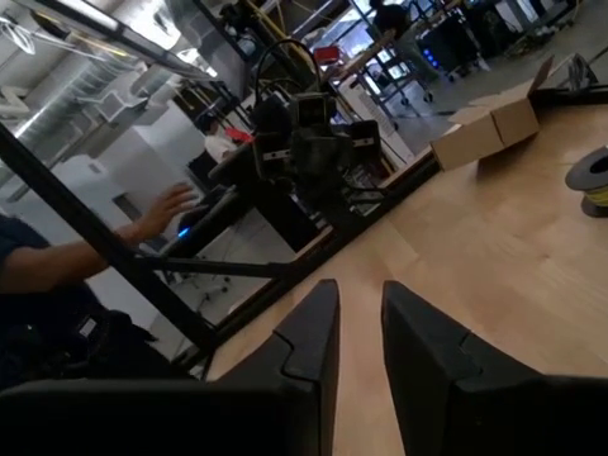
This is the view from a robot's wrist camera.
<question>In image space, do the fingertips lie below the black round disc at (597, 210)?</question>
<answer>yes</answer>
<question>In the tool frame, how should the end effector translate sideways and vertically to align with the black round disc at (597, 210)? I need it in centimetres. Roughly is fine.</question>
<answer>24 cm to the right, 6 cm down</answer>
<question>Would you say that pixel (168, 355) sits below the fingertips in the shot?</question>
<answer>yes</answer>
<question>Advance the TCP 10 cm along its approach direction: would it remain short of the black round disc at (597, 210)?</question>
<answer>yes</answer>
